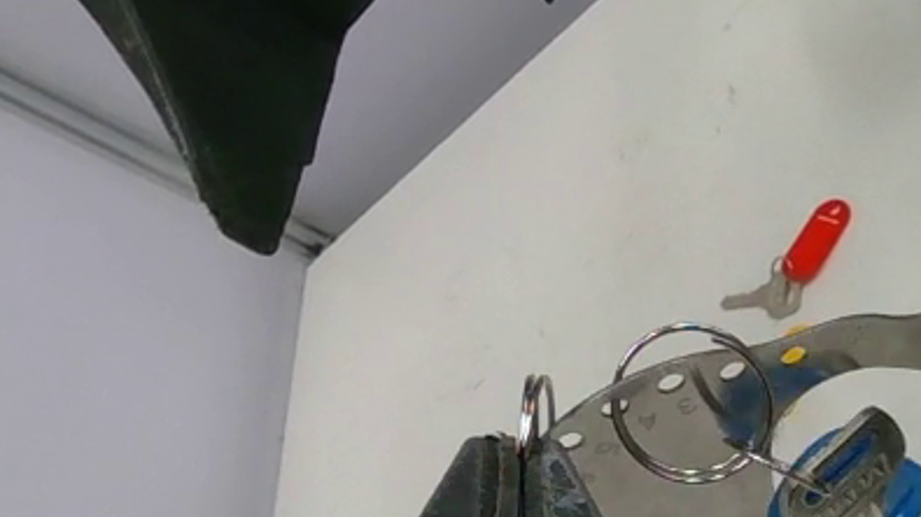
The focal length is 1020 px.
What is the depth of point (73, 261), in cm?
85.8
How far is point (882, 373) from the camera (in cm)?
43.7
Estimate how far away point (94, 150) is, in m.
0.918
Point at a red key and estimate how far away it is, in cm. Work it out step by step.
Pixel: (828, 224)
Endpoints: (791, 280), (842, 202)
Size in pixels = √((842 − 791)² + (280 − 202)²) = 93 px
Real size ≈ 4.4 cm
Depth = focal length × real size ÷ size in pixels = 1020 × 4.4 ÷ 93 = 48.3 cm
